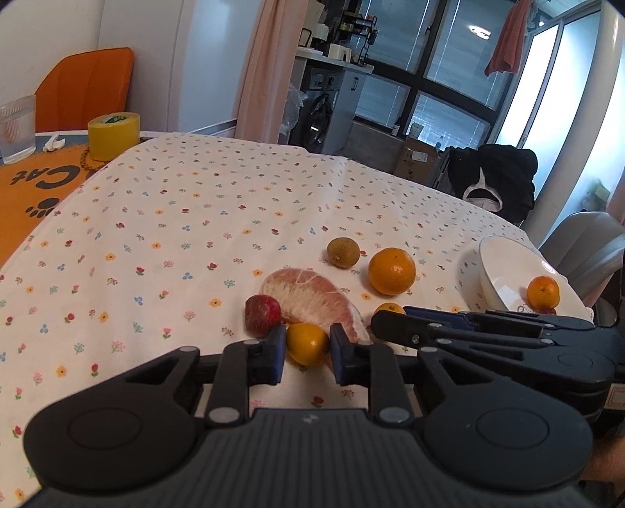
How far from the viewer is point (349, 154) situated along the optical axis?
2.710 meters

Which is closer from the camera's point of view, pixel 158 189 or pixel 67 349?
pixel 67 349

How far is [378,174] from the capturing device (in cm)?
45.9

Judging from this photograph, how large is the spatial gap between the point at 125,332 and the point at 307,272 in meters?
0.128

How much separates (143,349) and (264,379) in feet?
0.307

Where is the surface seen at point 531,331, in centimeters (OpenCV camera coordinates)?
(13.7, 4.4, 13.8)

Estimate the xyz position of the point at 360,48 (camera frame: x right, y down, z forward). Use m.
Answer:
(0.459, -1.954, 2.110)

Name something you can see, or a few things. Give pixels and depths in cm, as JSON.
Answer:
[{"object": "small yellow-orange citrus", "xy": [308, 344], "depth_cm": 14.3}, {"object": "floral tablecloth", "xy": [188, 219], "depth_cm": 24.8}, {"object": "mandarin", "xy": [542, 292], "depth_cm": 25.5}]

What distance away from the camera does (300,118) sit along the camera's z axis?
1.502m

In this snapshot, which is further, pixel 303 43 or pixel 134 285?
pixel 303 43

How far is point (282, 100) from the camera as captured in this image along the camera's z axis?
1.113 metres

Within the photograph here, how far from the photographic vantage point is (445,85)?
6.810 ft

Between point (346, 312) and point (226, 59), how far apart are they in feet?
3.226

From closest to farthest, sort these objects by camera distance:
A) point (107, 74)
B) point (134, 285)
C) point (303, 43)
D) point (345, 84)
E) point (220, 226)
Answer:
point (134, 285) → point (220, 226) → point (107, 74) → point (303, 43) → point (345, 84)

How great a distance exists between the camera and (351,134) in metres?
2.599

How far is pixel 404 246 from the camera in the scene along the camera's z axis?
0.292m

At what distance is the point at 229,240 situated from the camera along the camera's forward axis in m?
0.240

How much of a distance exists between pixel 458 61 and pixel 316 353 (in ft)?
9.396
